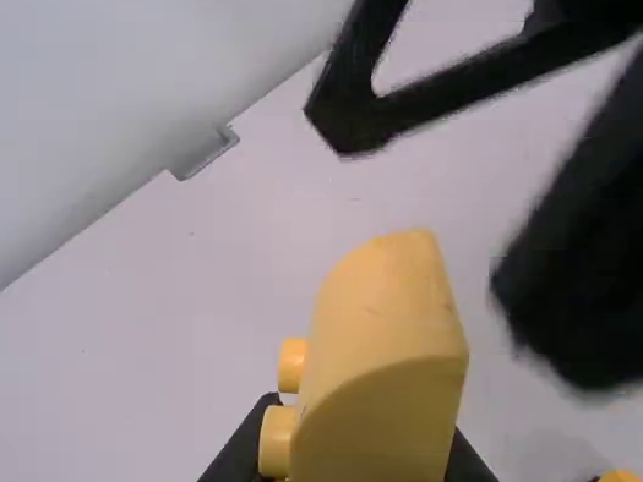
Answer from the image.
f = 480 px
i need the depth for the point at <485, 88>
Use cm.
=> Looks like 10.7 centimeters.
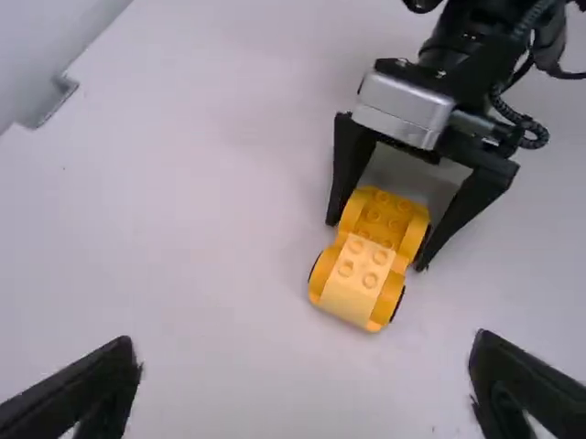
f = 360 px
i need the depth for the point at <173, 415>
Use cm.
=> Looks like 22.7 centimeters.
